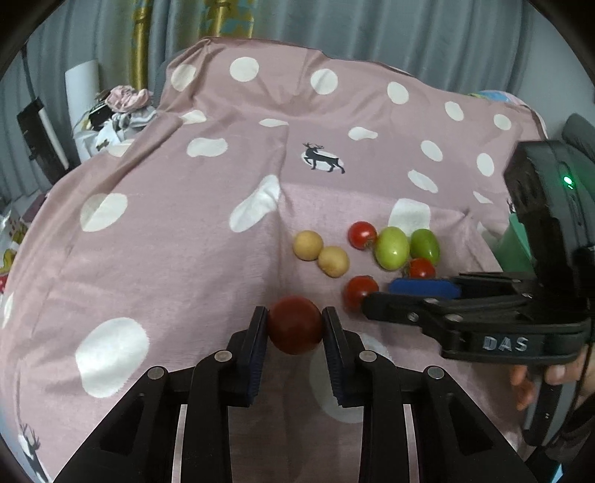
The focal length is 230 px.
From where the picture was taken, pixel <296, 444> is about 102 mm away.
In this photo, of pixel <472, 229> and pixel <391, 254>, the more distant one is pixel <472, 229>.
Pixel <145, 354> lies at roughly 121 mm from the camera.
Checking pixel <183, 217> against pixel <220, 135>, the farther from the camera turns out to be pixel <220, 135>.
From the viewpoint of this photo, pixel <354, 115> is 468 mm away.
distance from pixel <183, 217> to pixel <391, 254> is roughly 209 mm
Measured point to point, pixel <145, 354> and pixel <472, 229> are 385 mm apart.
